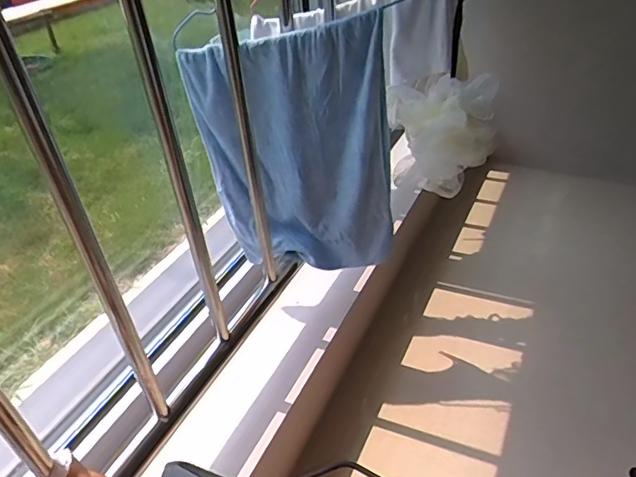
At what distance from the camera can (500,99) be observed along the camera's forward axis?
1.154 meters

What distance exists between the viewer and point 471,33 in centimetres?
86.6

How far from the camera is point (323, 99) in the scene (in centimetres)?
67.9

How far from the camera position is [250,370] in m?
0.872

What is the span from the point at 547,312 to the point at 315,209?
60.2cm

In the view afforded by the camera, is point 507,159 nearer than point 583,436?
No

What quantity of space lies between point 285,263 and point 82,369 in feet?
1.483

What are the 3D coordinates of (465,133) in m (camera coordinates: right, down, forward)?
(0.188, -0.134, 0.646)

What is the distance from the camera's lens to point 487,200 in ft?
4.599

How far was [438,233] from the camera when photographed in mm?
1265

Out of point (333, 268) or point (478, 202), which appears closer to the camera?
point (333, 268)

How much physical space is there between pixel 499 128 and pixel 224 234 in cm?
76.2

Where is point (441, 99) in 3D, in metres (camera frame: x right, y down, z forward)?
(0.164, -0.184, 0.671)

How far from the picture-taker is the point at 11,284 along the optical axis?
2.544 m

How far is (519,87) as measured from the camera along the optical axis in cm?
108.5

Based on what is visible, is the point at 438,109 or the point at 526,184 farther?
the point at 526,184

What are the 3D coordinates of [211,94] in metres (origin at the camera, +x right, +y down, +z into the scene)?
(-0.140, -0.190, 0.667)

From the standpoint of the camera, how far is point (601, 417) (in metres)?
1.019

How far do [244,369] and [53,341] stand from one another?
1.515 metres

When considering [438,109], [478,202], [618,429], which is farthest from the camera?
[478,202]

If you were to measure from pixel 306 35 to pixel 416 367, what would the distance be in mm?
652

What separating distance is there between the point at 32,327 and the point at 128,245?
1.870ft

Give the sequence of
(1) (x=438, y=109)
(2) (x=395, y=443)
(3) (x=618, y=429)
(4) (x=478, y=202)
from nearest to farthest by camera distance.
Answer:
(1) (x=438, y=109) < (2) (x=395, y=443) < (3) (x=618, y=429) < (4) (x=478, y=202)
